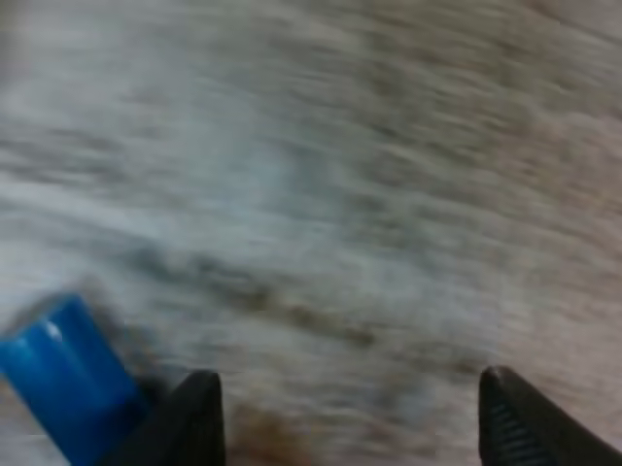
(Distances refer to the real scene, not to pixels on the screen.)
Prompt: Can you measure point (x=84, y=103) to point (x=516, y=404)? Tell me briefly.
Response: About 89 mm apart.

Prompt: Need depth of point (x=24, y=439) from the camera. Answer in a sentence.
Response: I'd estimate 123 mm.

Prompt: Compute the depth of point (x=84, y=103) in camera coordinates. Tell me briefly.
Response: Depth: 106 mm.

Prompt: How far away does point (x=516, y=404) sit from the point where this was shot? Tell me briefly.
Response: 94 mm, roughly.

